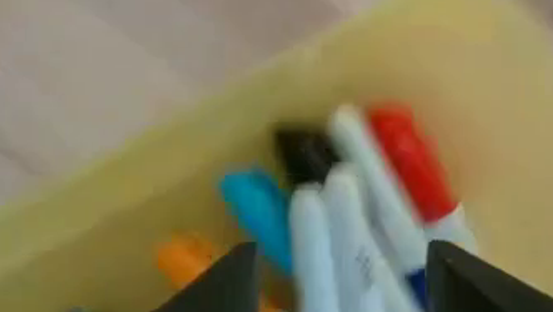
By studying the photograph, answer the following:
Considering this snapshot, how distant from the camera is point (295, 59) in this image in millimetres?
168

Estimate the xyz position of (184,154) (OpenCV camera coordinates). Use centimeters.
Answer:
(-2.7, 0.0, 16.3)

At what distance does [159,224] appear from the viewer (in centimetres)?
16.2

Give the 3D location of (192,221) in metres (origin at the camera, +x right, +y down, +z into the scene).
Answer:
(-0.025, 0.019, 0.163)

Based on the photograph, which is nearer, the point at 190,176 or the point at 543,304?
the point at 543,304

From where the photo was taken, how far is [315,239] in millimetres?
143

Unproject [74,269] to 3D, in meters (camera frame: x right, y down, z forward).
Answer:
(-0.059, 0.033, 0.159)

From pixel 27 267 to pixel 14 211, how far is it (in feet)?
0.055

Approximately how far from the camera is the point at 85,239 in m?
0.160

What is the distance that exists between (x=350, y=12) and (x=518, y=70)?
0.192ft

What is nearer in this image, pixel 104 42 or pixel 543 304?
pixel 543 304

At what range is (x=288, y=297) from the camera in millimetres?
158

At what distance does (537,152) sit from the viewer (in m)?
0.175

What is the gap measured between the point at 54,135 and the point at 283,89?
0.224 feet

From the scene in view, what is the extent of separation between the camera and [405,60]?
17.1 cm

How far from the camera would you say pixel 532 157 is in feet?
0.574

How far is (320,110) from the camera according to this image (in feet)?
0.550

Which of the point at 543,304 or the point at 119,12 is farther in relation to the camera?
the point at 119,12

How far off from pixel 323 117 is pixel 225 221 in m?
0.043

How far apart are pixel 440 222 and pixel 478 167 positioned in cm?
2.7

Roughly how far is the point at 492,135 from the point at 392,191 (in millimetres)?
44
